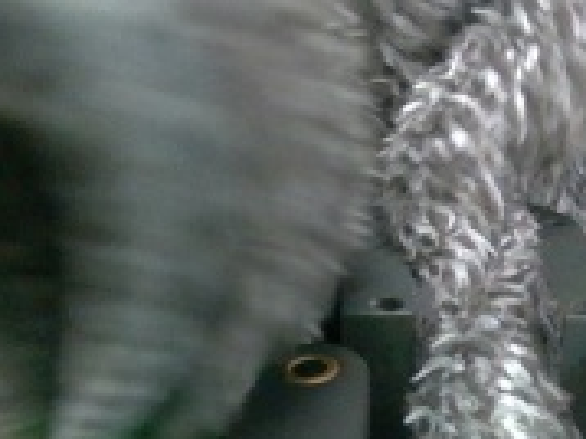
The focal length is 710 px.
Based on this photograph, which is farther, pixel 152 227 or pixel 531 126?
pixel 531 126

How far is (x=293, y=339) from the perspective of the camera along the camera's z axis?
81 millimetres

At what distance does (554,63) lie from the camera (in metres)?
0.101

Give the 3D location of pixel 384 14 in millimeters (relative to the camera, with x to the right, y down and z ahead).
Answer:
(14, -31, 111)

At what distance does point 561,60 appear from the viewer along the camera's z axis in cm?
10.1

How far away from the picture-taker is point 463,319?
8.7 cm

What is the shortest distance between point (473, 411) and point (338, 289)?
0.072 ft

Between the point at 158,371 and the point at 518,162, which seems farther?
the point at 518,162

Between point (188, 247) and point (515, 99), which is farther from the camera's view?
point (515, 99)

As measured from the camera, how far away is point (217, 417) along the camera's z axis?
0.074 metres

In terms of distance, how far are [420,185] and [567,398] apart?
3.5cm

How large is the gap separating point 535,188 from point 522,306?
0.025m

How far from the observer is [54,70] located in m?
0.067

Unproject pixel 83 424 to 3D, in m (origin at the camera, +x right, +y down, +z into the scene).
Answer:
(-0.021, 0.021, 0.074)

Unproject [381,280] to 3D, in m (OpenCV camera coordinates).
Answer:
(0.011, 0.008, 0.090)

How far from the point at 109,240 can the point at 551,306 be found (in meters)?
0.051

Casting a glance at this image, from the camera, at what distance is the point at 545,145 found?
0.339 feet

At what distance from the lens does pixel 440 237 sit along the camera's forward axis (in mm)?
94

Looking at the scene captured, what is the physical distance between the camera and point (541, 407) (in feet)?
0.258
